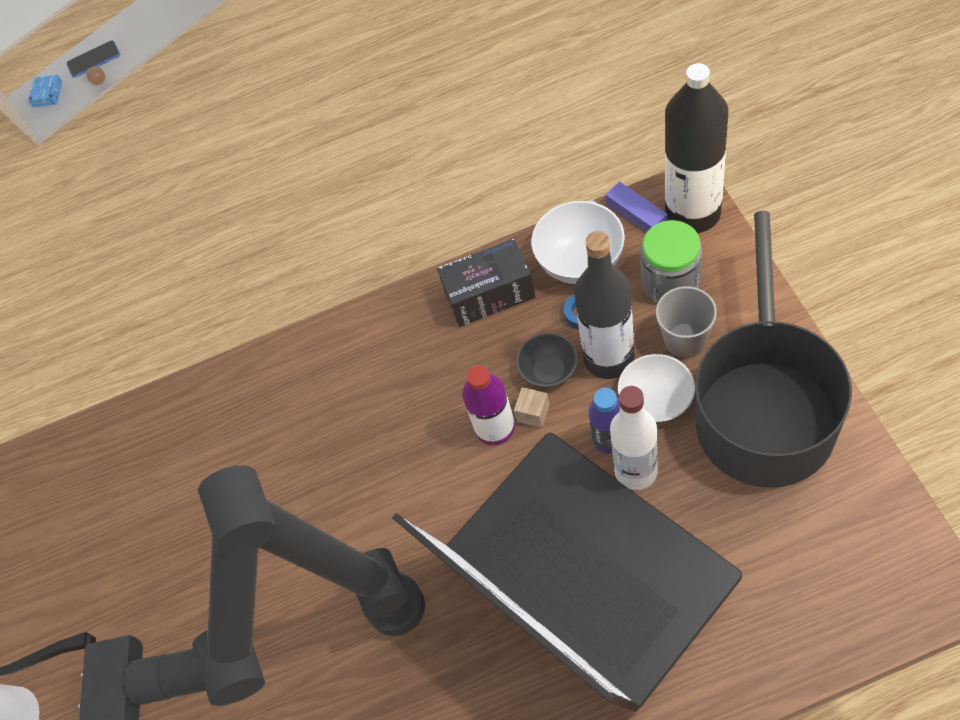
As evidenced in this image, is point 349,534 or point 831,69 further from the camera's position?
point 831,69

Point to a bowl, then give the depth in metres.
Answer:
[569, 235], 1.693 metres

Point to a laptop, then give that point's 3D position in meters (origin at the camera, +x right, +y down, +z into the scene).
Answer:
(589,571), at (0.147, 0.283, 1.424)

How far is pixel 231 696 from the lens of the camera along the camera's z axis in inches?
44.40

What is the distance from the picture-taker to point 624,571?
1417 millimetres

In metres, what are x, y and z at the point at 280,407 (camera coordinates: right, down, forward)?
(-0.307, 0.073, 1.635)

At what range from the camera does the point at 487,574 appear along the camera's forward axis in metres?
1.444

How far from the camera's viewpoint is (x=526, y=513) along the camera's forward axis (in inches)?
58.15

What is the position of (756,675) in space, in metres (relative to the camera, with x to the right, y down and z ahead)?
(0.349, 0.398, 1.340)

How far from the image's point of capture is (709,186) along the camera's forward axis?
5.165ft

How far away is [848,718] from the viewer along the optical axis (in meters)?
1.859

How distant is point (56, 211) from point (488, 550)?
70.49 inches

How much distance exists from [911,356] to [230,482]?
159.9 centimetres

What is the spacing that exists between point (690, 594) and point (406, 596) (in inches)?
14.61

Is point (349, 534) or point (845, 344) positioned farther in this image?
point (845, 344)

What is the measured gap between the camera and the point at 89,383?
2448 mm

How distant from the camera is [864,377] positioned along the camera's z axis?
2.162 metres

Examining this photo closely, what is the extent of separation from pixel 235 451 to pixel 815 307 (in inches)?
50.61

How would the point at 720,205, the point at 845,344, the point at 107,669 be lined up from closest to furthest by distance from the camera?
the point at 107,669, the point at 720,205, the point at 845,344
